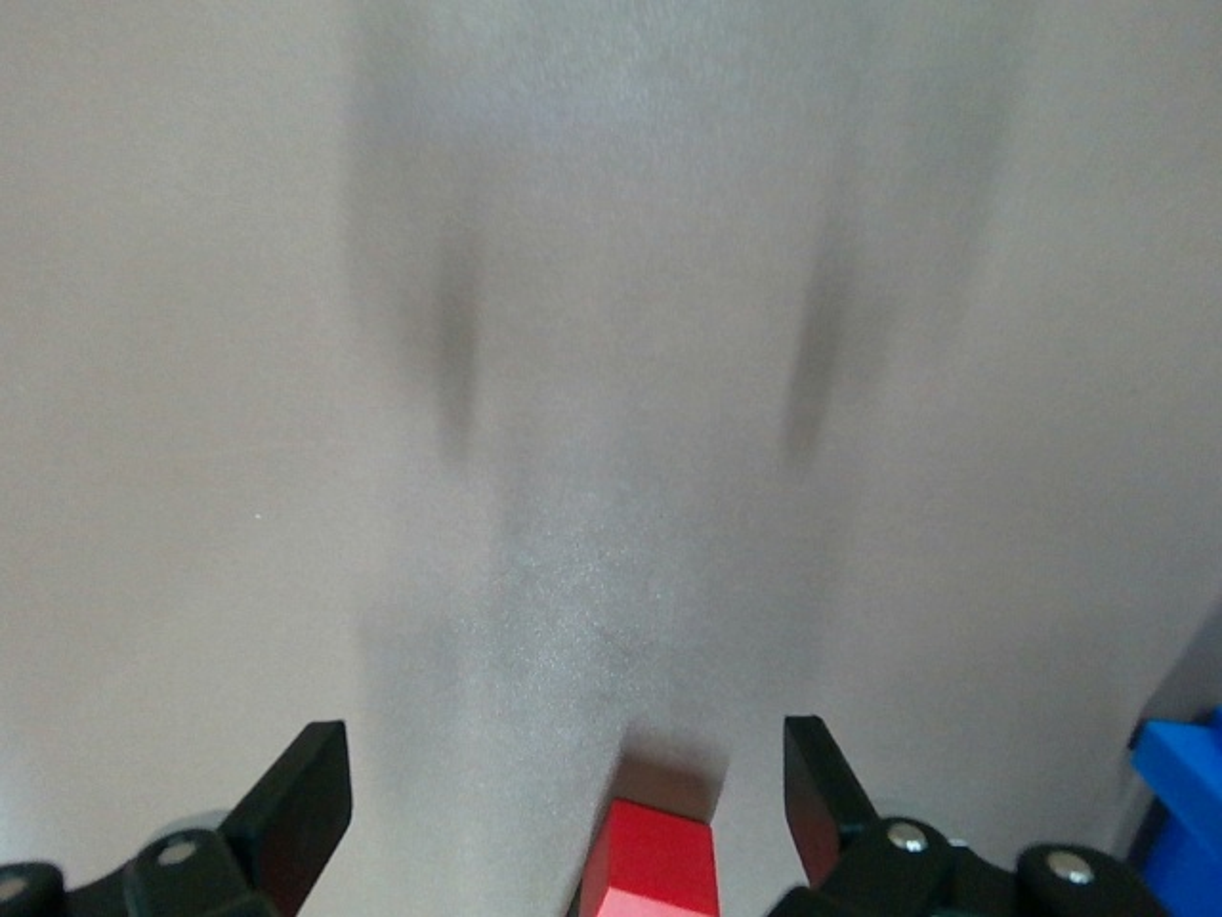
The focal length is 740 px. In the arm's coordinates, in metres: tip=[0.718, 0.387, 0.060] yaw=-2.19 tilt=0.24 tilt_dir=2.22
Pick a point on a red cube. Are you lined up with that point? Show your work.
Red cube: at (652, 868)
Spot straight below the gripper: (591, 591)
Error right in the image ≈ 0.019 m
Error up in the image ≈ -0.081 m
Image right, in the arm's axes = (cos(yaw), sin(yaw)) = (cos(-2.19), sin(-2.19)) = (-0.580, -0.814)
Image up, in the arm's axes = (-sin(yaw), cos(yaw)) = (0.814, -0.580)
Move = error right · image right + error up · image up = 0.019 · (-0.580, -0.814) + (-0.081) · (0.814, -0.580) = (-0.077, 0.032) m
Goal = tip + move = (0.718, 0.387) + (-0.077, 0.032) = (0.641, 0.419) m
Distance to move = √((-0.077)² + 0.032²) = 0.083 m
Lined up (within 0.02 m)? 0.083 ≥ 0.02, so no
